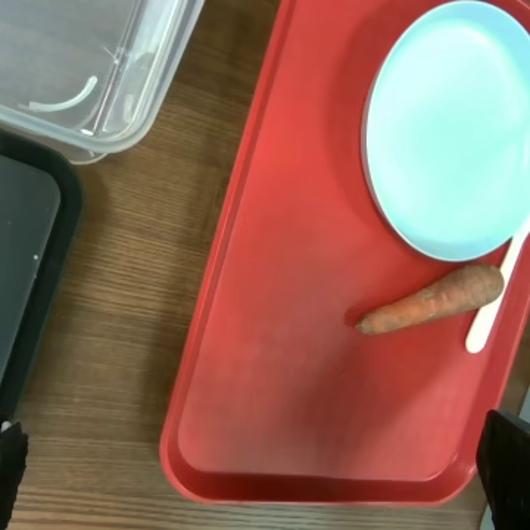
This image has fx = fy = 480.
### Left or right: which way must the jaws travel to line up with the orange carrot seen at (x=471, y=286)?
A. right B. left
A. right

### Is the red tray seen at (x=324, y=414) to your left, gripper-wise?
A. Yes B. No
B. No

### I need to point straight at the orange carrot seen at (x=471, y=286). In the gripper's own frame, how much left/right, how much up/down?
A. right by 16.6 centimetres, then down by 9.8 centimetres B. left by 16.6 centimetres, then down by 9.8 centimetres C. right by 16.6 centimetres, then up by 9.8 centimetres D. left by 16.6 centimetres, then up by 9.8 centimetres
A. right by 16.6 centimetres, then down by 9.8 centimetres

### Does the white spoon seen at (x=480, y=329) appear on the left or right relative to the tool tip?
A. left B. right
B. right

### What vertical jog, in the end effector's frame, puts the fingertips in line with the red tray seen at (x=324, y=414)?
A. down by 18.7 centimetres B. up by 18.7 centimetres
A. down by 18.7 centimetres

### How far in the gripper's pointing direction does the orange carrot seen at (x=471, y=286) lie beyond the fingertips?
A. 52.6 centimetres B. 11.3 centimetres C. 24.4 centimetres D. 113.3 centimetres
C. 24.4 centimetres

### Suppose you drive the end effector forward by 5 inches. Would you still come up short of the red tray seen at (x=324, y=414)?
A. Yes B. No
A. Yes

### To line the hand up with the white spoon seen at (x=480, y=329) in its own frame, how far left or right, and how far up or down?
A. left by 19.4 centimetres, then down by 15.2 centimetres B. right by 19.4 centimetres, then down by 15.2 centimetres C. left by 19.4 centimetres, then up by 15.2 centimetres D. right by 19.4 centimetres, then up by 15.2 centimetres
B. right by 19.4 centimetres, then down by 15.2 centimetres

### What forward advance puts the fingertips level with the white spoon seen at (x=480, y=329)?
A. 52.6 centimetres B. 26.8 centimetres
B. 26.8 centimetres

